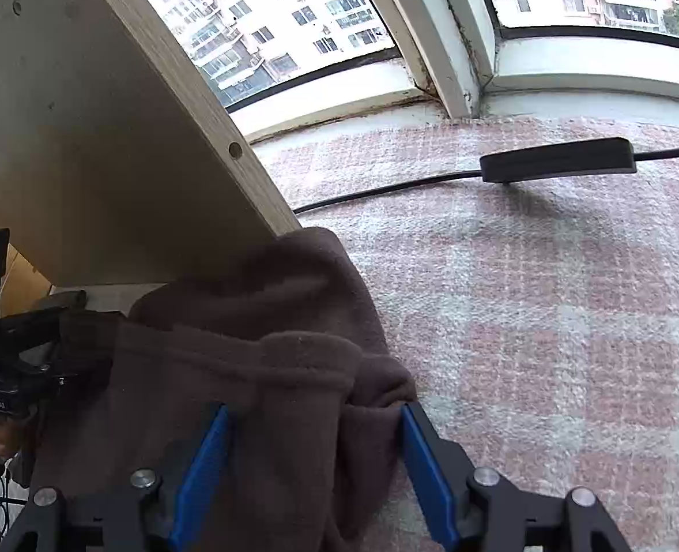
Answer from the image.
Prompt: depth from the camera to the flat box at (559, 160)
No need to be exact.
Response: about 12cm

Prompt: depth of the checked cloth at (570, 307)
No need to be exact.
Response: about 11cm

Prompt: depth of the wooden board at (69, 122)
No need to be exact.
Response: about 14cm

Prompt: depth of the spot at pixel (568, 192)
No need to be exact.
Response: about 13cm

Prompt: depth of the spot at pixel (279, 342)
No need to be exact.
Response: about 13cm

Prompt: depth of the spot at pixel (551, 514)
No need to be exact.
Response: about 6cm

